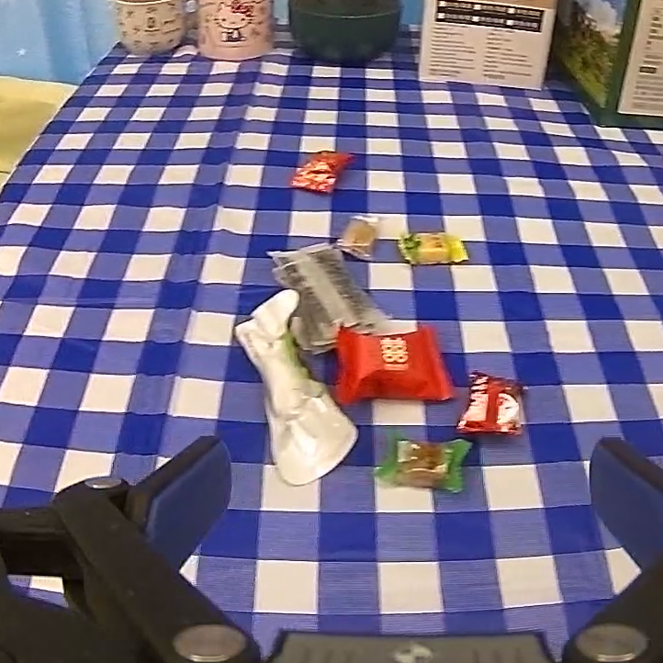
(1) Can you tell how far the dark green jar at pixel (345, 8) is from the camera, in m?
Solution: approx. 0.685 metres
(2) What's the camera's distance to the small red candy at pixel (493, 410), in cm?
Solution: approx. 35.8 centimetres
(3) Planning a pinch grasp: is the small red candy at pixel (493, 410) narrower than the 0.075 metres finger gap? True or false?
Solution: true
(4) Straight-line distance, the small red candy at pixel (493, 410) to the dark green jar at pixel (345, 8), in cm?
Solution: approx. 49.7 centimetres
